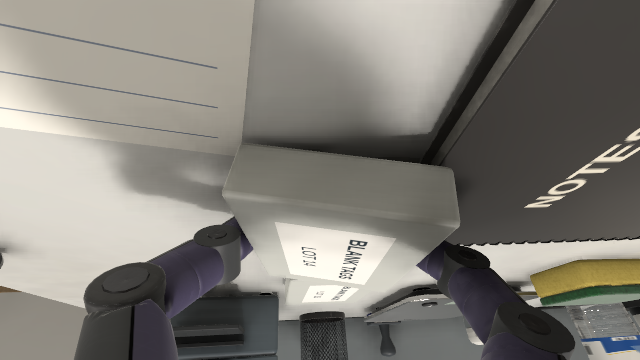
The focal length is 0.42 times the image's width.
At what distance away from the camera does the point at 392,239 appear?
9.1 cm

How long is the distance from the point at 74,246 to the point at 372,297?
12.90 inches

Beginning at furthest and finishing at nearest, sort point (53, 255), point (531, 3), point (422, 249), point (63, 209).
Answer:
point (53, 255) > point (63, 209) > point (422, 249) > point (531, 3)

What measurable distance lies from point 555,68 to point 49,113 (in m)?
0.131

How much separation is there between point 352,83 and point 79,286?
30.3 cm

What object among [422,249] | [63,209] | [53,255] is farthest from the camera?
[53,255]

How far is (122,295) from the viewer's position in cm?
7.4

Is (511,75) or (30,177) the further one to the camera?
(30,177)

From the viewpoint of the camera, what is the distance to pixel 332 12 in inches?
2.42

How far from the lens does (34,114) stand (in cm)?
8.0

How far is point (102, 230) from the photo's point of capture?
151 mm

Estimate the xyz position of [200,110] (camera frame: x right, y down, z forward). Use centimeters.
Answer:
(-3.5, -2.0, 8.2)

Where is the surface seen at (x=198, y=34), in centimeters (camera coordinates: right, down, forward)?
(-2.7, -3.3, 6.3)

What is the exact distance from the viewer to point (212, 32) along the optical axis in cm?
6.3

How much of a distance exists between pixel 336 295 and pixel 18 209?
0.203 metres

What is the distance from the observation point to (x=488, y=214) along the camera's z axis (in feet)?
0.430

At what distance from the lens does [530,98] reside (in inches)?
2.76

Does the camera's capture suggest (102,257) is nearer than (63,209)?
No

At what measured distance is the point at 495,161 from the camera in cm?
9.3

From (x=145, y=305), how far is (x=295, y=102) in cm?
6.7

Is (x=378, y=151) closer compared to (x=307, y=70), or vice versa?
(x=307, y=70)

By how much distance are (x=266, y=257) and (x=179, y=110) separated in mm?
77

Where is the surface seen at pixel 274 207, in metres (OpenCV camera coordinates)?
(-0.014, 0.008, 0.084)
